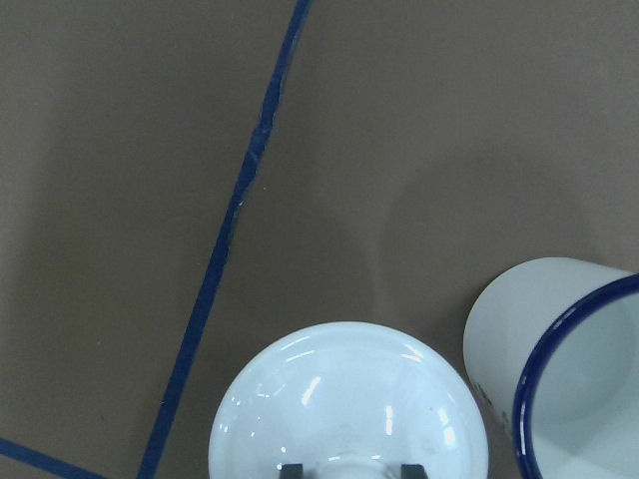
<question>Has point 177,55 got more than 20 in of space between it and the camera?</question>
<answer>nope</answer>
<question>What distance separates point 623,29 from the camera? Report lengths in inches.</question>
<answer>9.7 in</answer>
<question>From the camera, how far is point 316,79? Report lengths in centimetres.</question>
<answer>25.6 cm</answer>
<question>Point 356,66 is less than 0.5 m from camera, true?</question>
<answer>yep</answer>
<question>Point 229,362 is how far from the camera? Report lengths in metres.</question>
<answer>0.270 m</answer>
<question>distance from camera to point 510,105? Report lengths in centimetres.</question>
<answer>25.2 cm</answer>
